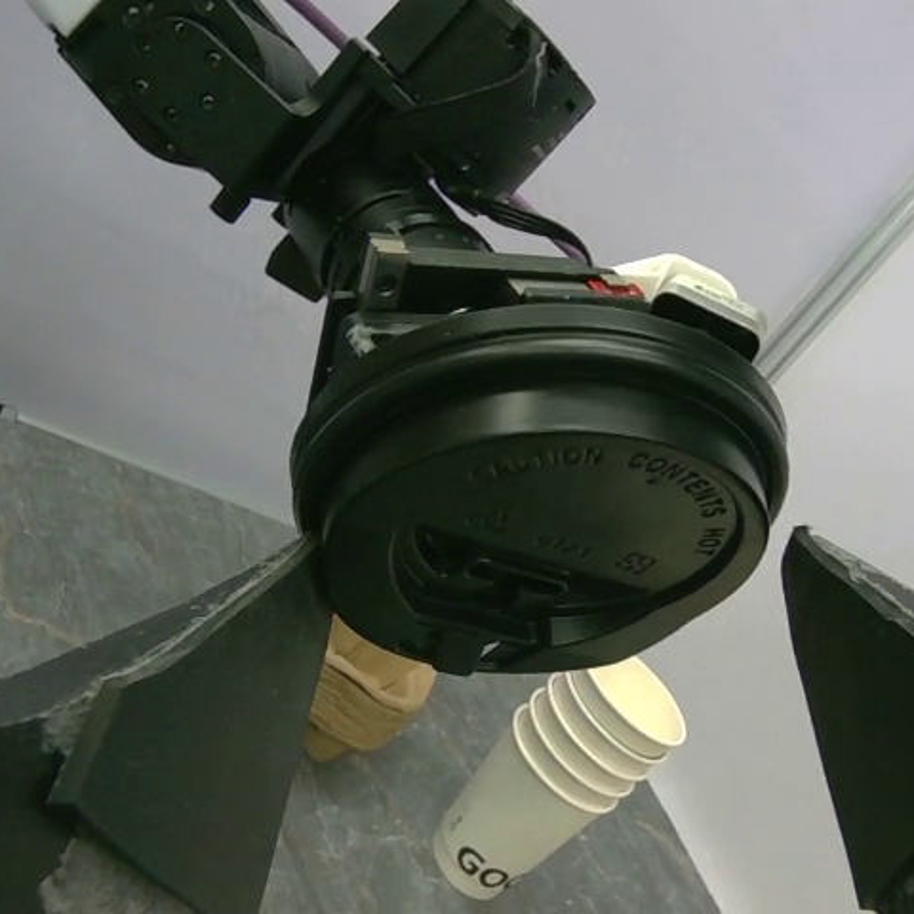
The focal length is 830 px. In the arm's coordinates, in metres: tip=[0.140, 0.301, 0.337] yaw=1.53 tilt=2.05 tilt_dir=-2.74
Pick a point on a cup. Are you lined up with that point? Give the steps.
Cup: pixel (511, 819)
Spot straight below the gripper: (531, 581)
Gap right in the picture ~ 0.160 m (as if seen from straight overhead; perspective puts the point's pixel left of the landing spot)
Gap up in the picture ~ 0.311 m (as if seen from straight overhead; perspective puts the point's pixel below the landing spot)
Picture right, in the arm's axes = (cos(yaw), sin(yaw)) = (cos(1.53), sin(1.53)) = (0.041, 0.999)
Picture up, in the arm's axes = (-sin(yaw), cos(yaw)) = (-0.999, 0.041)
Move = gap right * picture right + gap up * picture up = 0.160 * (0.041, 0.999) + 0.311 * (-0.999, 0.041) = (-0.304, 0.173) m
Target = tip + move = (0.140, 0.301) + (-0.304, 0.173) = (-0.164, 0.474) m
Length of the move = sqrt((-0.304)**2 + 0.173**2) = 0.350 m
Lined up (within 0.02 m)? 0.350 >= 0.02, so no
